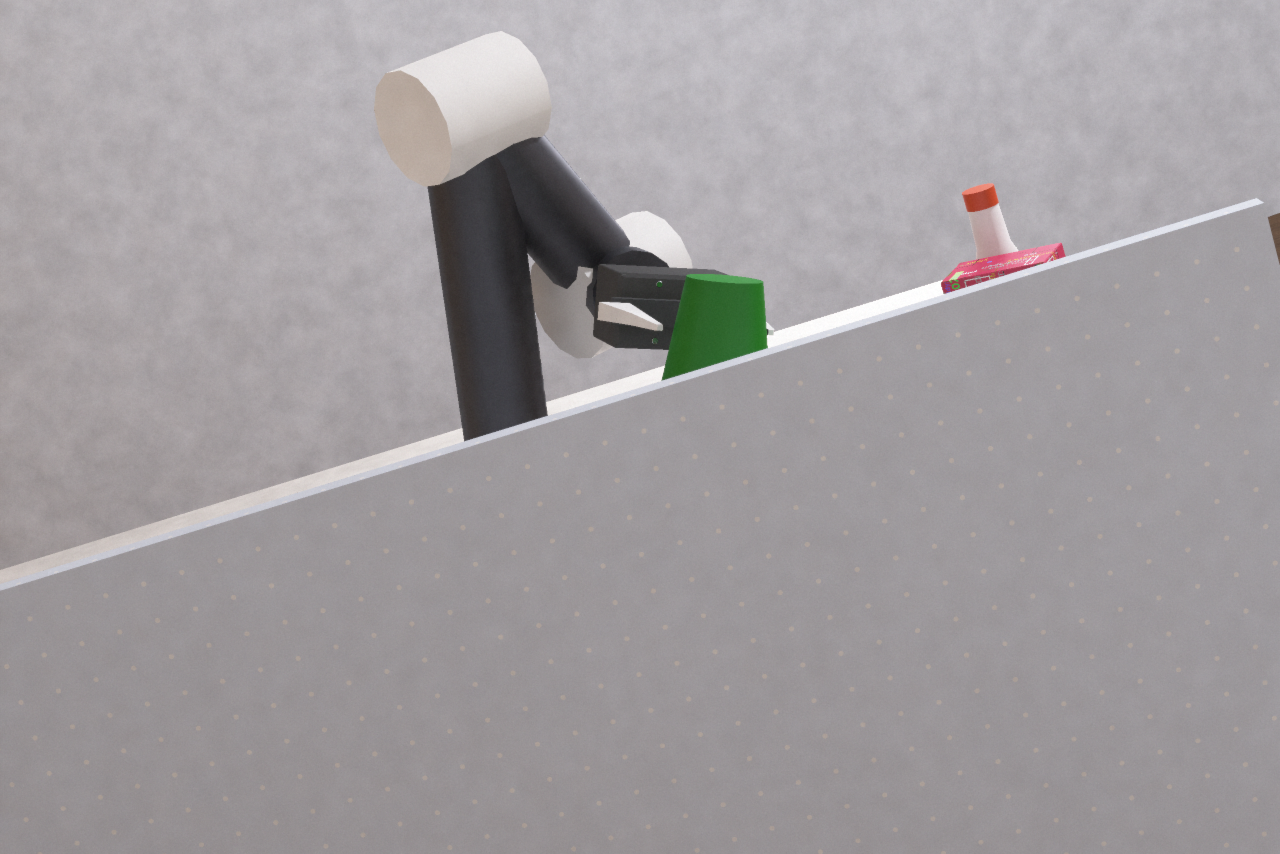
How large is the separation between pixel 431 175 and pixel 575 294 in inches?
7.14

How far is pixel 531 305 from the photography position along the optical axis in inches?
80.87

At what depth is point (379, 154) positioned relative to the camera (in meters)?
5.112

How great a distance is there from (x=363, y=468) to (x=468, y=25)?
2.236 meters

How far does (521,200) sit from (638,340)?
6.33 inches

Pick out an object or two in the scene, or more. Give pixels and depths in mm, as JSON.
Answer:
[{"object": "cup", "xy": [716, 322], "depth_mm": 1814}]

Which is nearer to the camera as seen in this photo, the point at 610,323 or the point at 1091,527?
the point at 1091,527

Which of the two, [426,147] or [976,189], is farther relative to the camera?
[976,189]

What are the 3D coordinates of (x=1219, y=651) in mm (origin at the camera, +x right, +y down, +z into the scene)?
(414, 160, 1800)

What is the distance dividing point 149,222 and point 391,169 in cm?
49.8

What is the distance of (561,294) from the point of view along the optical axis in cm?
209.0

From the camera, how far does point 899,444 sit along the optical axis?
1.758 metres

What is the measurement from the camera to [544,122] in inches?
78.31

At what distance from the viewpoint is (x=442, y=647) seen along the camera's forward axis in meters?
1.790

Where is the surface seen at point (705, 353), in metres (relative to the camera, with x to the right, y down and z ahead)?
(0.047, -0.053, 1.815)

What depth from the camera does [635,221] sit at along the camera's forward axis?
2.116 meters

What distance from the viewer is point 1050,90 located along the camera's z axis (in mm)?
5288
